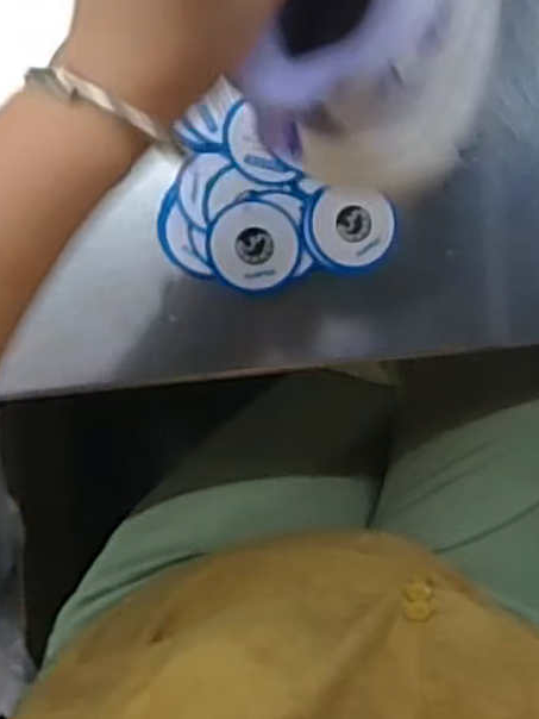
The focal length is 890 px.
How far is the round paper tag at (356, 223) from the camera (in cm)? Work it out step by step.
Edges: (306, 227), (395, 227)
Physical span ≈ 4.8 cm
Span in the image = 395 - 306 = 89 px
Distance from the camera = focal length · physical span / span in the image = 890 · 4.8 / 89 = 48.0 cm
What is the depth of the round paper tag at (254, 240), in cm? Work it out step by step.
Edges: (206, 245), (300, 245)
Physical span ≈ 4.9 cm
Span in the image = 300 - 206 = 94 px
Distance from the camera = focal length · physical span / span in the image = 890 · 4.9 / 94 = 46.4 cm
